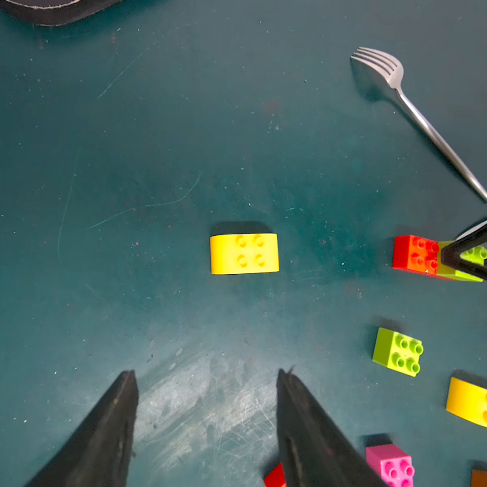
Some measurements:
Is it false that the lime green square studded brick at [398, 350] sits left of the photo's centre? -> yes
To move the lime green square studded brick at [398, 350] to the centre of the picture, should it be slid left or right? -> left
